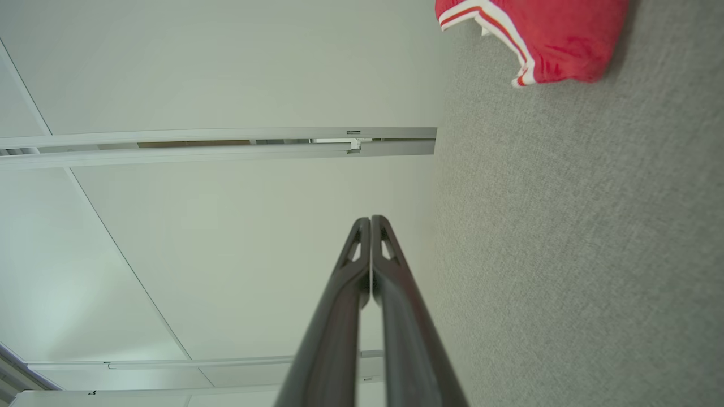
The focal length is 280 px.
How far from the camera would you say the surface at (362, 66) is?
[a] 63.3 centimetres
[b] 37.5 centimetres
a

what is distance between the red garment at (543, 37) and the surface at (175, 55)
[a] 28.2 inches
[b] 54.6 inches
a

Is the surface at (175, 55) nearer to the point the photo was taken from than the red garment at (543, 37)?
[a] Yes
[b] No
b

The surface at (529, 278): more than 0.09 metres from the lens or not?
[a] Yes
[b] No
a

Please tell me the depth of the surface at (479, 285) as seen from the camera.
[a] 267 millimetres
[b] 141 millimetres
a

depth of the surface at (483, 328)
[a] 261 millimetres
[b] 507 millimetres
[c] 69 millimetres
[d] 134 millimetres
a

